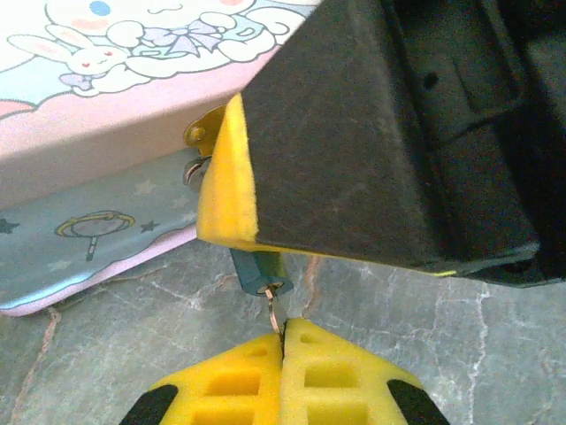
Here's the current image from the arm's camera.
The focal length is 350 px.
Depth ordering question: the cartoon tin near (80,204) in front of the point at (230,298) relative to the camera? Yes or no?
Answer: Yes
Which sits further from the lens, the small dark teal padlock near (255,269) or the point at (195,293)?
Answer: The point at (195,293) lies farther out.
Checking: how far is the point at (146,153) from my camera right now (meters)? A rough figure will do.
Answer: 0.09m.
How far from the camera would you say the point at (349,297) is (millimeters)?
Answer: Approximately 156mm.
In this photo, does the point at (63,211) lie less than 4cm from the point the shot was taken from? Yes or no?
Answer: No
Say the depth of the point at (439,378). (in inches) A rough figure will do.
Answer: Estimated at 6in.
